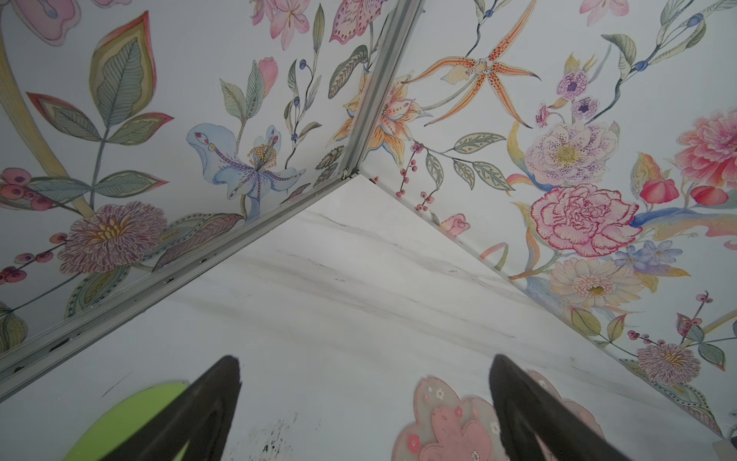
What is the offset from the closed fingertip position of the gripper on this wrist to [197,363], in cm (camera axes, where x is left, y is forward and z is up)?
(15.6, 14.8, -7.1)

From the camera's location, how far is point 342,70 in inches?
16.60

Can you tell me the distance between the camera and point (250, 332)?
0.278 meters

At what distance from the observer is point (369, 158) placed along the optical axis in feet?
2.033

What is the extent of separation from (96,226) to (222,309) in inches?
5.32

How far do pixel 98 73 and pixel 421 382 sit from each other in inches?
15.87

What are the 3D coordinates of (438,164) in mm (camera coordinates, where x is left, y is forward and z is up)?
(-156, 552, 119)

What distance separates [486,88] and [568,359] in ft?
1.502

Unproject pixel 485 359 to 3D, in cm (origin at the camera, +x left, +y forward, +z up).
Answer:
(-17.4, 37.2, -18.1)

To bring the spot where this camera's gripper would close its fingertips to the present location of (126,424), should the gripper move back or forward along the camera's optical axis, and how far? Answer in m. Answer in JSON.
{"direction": "forward", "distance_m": 0.102}

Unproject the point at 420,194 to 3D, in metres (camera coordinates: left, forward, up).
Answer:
(-0.128, 0.595, 0.064)

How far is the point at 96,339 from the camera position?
0.227 metres

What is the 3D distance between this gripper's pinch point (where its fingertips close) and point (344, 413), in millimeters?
210

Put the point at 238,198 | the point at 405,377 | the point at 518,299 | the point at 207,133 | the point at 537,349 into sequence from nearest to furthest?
the point at 207,133, the point at 405,377, the point at 238,198, the point at 537,349, the point at 518,299

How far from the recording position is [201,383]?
0.257 feet

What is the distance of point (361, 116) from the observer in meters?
0.554

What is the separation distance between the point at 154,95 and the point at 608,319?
77.6 centimetres

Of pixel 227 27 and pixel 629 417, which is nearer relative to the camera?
pixel 227 27

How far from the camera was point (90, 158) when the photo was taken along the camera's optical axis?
0.211 m

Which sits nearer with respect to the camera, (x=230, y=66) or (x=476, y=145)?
(x=230, y=66)

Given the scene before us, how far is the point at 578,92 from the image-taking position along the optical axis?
407 mm

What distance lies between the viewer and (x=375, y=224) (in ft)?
1.599

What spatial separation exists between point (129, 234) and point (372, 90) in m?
0.447

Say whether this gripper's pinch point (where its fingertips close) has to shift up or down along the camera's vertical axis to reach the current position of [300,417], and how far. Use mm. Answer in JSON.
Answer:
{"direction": "down", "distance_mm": 120}

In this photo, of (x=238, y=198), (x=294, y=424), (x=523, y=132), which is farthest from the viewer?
(x=523, y=132)

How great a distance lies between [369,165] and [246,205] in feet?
1.021

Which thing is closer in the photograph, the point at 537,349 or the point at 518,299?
the point at 537,349
